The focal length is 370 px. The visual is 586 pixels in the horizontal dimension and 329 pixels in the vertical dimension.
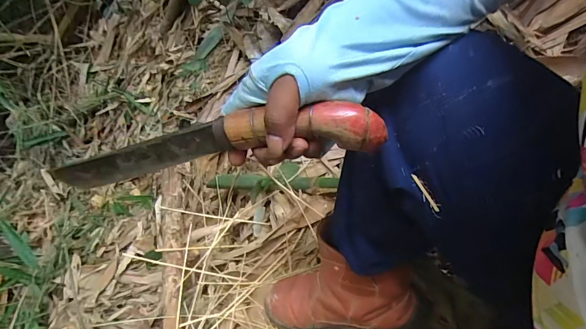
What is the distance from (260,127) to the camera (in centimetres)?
30.2

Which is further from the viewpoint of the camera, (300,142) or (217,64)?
(217,64)

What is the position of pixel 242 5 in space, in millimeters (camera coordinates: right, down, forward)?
(-187, -587, 1354)

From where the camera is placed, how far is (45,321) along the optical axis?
119.3 cm

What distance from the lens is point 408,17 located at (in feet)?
1.004

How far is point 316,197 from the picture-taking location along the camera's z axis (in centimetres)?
79.7

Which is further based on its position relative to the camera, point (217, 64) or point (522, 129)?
point (217, 64)

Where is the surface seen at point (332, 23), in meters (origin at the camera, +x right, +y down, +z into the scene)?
(0.031, -0.112, 0.292)

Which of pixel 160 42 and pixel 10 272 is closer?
pixel 10 272

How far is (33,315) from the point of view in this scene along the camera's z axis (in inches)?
45.05

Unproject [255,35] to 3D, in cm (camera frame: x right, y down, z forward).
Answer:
(-11.8, -41.0, 116.2)

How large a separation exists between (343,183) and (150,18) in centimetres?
187.8

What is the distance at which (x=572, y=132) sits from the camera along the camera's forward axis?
32.0 centimetres

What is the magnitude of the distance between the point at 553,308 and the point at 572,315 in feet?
0.063

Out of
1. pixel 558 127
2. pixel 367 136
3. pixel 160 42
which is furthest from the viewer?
pixel 160 42

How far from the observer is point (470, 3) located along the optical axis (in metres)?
0.319

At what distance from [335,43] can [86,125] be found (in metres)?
2.135

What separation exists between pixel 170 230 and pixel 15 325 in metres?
0.743

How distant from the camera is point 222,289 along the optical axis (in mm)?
774

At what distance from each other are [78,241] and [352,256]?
1406mm

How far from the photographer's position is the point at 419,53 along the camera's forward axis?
1.035 feet

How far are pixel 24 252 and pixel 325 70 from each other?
1.305m

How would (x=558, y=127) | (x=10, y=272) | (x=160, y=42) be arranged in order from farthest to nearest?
1. (x=160, y=42)
2. (x=10, y=272)
3. (x=558, y=127)
